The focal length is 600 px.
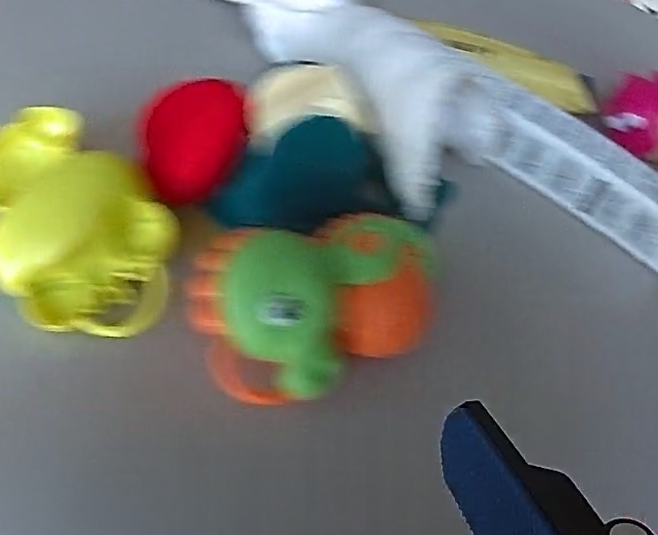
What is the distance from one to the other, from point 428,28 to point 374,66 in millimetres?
116

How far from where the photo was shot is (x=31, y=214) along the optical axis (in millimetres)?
158

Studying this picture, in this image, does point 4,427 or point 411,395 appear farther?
point 411,395

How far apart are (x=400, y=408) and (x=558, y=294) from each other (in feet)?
0.274

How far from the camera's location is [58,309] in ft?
0.543

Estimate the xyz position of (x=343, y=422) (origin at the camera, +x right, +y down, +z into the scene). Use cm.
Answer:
(0.5, 4.4, 16.9)

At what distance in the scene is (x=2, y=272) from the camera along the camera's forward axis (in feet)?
0.512

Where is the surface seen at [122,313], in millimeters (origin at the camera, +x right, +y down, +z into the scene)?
(-61, 14, 173)

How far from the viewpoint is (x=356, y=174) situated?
194mm

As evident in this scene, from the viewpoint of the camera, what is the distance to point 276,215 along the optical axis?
198mm

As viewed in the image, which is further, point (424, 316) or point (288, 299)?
point (424, 316)

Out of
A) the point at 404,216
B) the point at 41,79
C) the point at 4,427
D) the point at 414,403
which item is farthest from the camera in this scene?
the point at 41,79

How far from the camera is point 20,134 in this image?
177 millimetres

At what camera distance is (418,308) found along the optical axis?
17.7cm

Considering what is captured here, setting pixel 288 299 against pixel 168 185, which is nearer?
pixel 288 299

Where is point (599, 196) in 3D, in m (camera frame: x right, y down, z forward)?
(0.116, -0.029, 0.237)

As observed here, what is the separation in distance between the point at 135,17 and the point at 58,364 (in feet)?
0.674

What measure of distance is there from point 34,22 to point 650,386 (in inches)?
13.06

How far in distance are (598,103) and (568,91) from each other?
50mm

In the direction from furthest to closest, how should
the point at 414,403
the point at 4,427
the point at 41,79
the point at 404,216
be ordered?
the point at 41,79 > the point at 404,216 > the point at 414,403 > the point at 4,427

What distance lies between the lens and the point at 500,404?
18.3 cm

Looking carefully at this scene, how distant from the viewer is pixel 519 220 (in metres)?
0.237

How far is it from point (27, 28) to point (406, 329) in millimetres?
246
